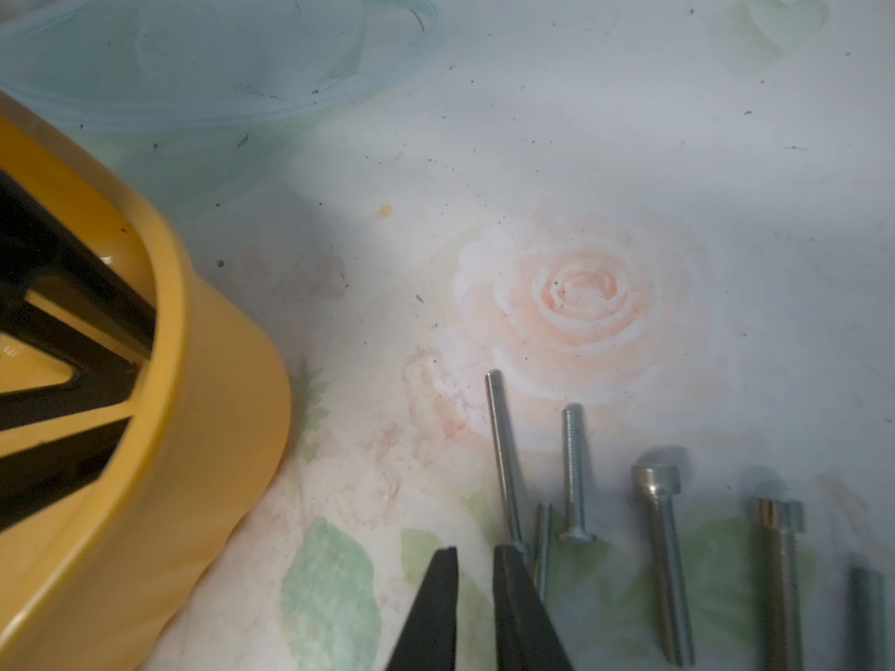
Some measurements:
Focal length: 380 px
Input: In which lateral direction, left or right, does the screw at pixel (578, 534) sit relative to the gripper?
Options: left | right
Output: right
